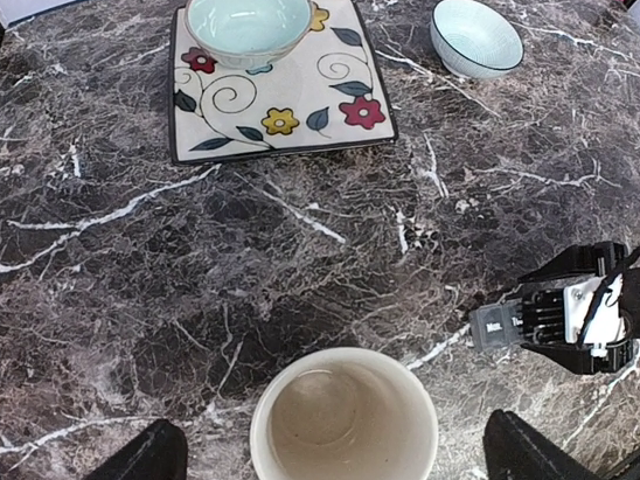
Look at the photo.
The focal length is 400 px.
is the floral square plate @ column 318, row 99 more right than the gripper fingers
nope
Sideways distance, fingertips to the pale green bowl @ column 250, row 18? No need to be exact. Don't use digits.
left eighty-two millimetres
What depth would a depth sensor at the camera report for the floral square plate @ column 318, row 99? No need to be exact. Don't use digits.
three hundred seventy-seven millimetres
